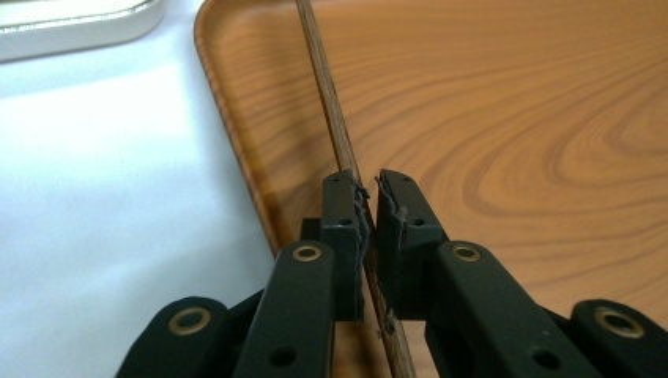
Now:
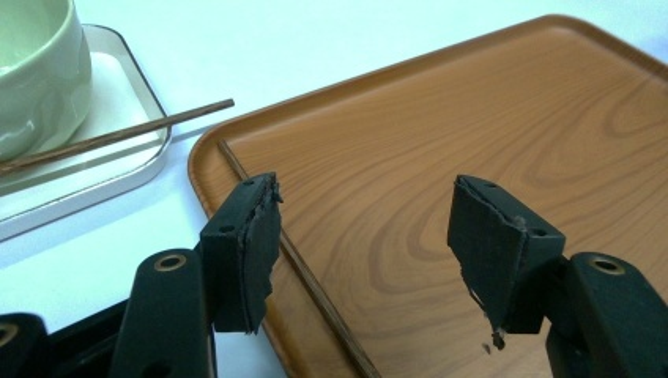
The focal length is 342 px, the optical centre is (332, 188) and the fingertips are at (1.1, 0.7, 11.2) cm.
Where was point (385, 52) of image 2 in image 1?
out of view
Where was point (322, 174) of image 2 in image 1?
[370, 78]
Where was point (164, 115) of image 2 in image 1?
out of view
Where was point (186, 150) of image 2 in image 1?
[193, 6]
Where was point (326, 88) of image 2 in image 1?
out of view
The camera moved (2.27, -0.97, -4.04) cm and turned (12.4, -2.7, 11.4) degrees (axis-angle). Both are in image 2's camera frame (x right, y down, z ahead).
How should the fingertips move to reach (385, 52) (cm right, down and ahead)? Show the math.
Match in image 1: out of view, so can't triangulate
Depth by eye ≈ 27.9 cm
Right of the camera = (x - centre x) · depth / focal length = (385 - 332) · 27.9 / 342 = 4.3 cm
Down from the camera = (y - centre y) · depth / focal length = (52 - 188) · 27.9 / 342 = -11.1 cm
Offset = (right, down, depth) - fingertips = (4.3, -11.1, 27.9) - (1.1, 0.7, 11.2) = (3.2, -11.8, 16.7) cm
Between the fingers? no
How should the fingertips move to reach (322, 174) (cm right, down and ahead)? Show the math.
Match in image 1: (370, 78)
Lens distortion: small
With the camera's turn undone = (370, 78) rotated by (-12.4, 2.7, -11.4) degrees = (370, 148)
Shift in x = 370 - 322 = 48 px
Pixels from centre = 370 - 332 = 38 px
Depth = (focal length · move right - pixels from centre · move ahead) / shift = (342 · 2.27 - 38 · (-4.04)) / 48 = (776.34 - (-153.52)) / 48 = 929.86 / 48 = 19.4 cm
Right of the camera = (x - centre x) · depth / focal length = (322 - 332) · 19.4 / 342 = -0.6 cm
Down from the camera = (y - centre y) · depth / focal length = (174 - 188) · 19.4 / 342 = -0.8 cm
Offset = (right, down, depth) - fingertips = (-0.6, -0.8, 19.4) - (1.1, 0.7, 11.2) = (-1.7, -1.5, 8.2) cm
Between the fingers? no
